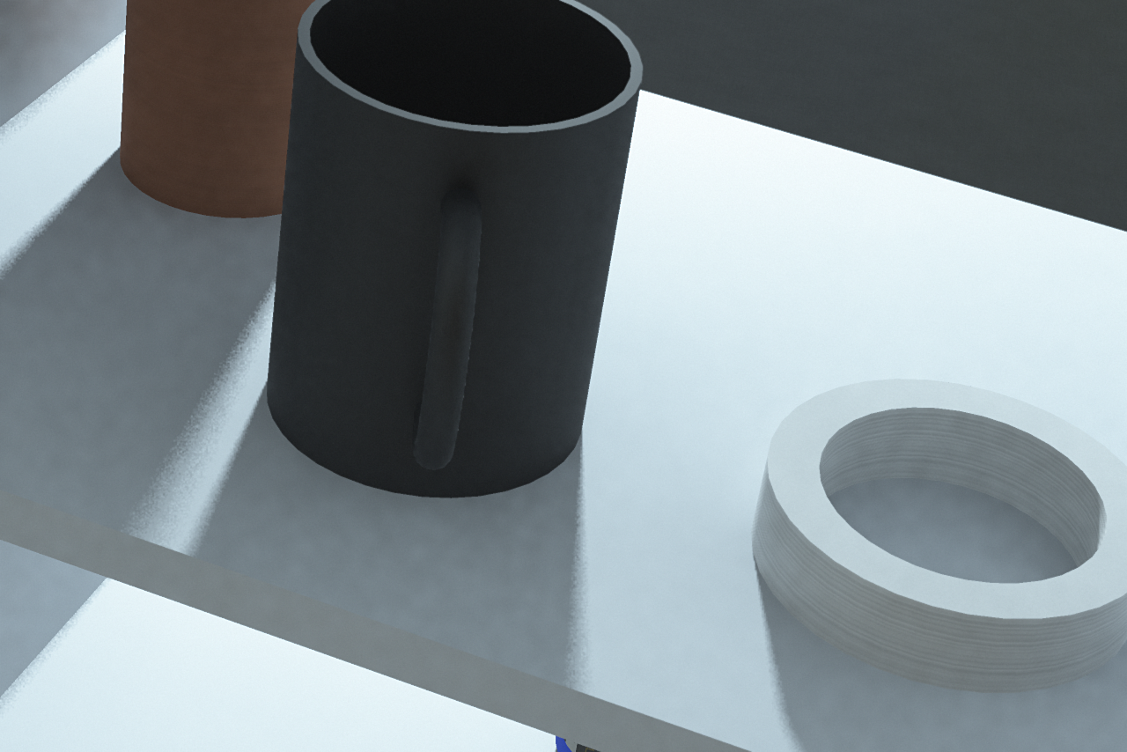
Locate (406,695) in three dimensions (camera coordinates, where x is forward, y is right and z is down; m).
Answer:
(0.973, -0.060, 0.122)

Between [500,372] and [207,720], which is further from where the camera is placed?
[207,720]

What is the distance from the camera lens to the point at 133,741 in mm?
932

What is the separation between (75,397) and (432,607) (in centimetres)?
12.4

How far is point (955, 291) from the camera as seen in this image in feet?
2.62

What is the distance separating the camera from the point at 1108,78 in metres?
3.03

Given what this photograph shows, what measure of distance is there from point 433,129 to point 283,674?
0.41 m

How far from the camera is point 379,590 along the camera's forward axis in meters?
0.64

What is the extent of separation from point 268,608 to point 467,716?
33.9 cm

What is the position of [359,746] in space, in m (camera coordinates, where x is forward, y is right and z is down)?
(0.946, -0.075, 0.137)

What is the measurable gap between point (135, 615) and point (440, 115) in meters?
0.35

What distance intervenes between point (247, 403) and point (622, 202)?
6.73 inches

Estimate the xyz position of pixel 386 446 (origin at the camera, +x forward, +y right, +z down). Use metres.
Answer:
(0.665, -0.046, 0.018)

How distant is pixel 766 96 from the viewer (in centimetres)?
286.8

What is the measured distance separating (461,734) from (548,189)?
0.38m

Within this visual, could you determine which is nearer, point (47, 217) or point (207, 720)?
point (47, 217)

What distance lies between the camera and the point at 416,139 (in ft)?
2.02

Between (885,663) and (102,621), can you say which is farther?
(102,621)

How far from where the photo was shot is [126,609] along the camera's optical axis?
0.99 m

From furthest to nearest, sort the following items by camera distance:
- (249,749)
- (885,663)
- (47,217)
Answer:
(249,749)
(47,217)
(885,663)

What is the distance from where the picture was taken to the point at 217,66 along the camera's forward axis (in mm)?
748

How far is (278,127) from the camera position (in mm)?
764

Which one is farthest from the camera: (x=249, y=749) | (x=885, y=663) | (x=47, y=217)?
(x=249, y=749)
